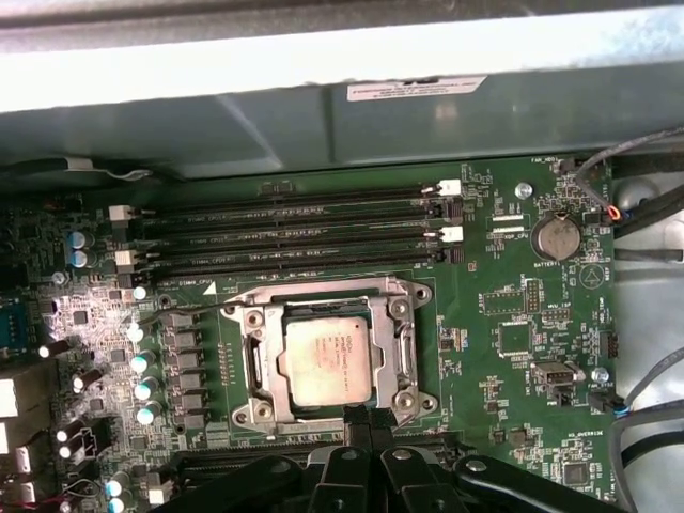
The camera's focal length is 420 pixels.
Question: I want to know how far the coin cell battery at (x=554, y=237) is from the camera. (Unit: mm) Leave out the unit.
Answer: 199

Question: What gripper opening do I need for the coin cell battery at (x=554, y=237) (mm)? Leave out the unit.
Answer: 23

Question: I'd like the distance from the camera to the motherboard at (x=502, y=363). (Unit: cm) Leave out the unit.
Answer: 21.1

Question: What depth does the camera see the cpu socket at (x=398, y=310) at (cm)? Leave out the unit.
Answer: 20.2

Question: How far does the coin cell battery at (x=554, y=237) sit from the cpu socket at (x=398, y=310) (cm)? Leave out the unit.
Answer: 8.2

